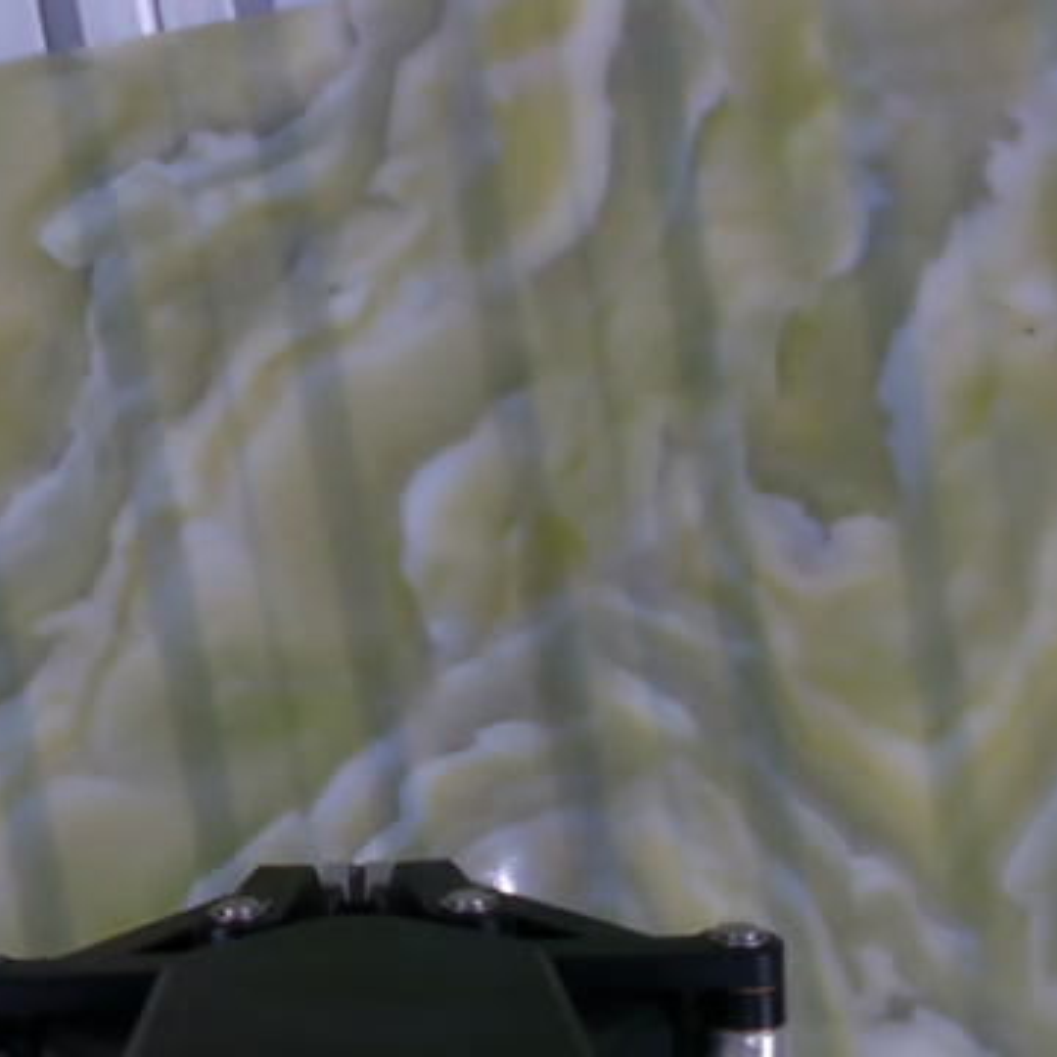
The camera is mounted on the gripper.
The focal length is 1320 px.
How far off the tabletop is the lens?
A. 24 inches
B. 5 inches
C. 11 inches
C
